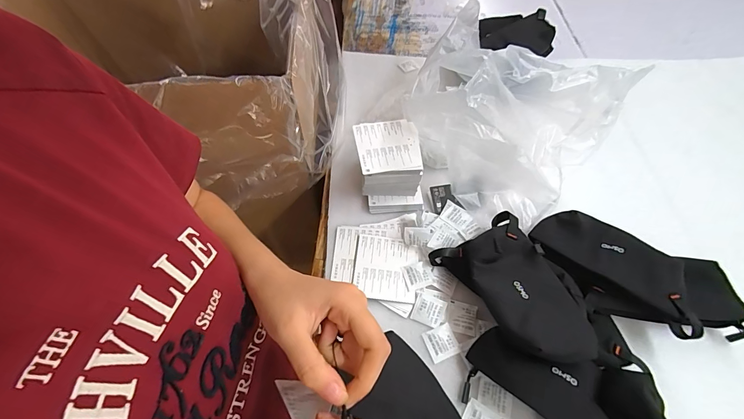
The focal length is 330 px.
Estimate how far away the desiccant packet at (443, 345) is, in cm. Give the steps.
Edge pixels: (434, 328), (448, 358)
True size ≈ 4.4 cm
Size in the image = √((448 - 434)² + (358 - 328)²) = 33 px
Distance = focal length × true size / size in the image = 330 × 4.4 / 33 = 44.0 cm
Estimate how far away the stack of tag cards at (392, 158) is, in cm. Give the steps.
Edge pixels: (389, 121), (388, 195)
True size ≈ 12.4 cm
Size in the image = √((389 - 388)² + (195 - 121)²) = 74 px
Distance = focal length × true size / size in the image = 330 × 12.4 / 74 = 55.3 cm
